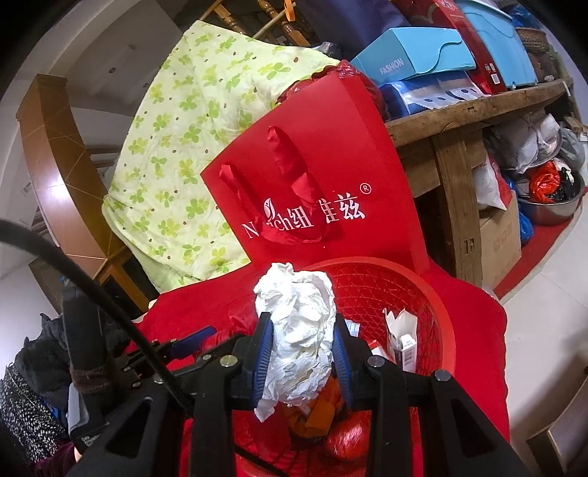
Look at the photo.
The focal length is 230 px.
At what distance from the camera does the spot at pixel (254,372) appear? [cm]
7 cm
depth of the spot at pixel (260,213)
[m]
0.38 m
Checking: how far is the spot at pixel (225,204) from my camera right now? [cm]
43 cm
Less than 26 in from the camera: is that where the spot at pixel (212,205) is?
no
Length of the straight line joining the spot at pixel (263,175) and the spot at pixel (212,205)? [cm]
86 cm
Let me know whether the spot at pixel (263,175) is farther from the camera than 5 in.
yes
